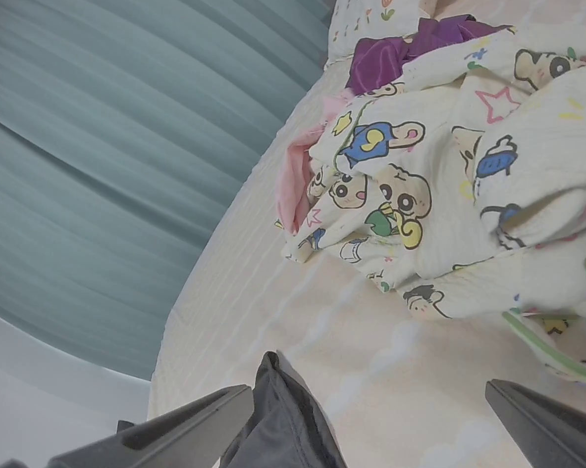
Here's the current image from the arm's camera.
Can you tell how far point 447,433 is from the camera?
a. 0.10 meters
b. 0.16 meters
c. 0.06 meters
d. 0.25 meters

a.

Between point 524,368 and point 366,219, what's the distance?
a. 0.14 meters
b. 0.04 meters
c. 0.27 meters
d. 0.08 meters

a.

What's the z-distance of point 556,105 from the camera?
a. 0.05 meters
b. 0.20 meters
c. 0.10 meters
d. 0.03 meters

a.

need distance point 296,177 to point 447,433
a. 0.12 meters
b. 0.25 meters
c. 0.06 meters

b.

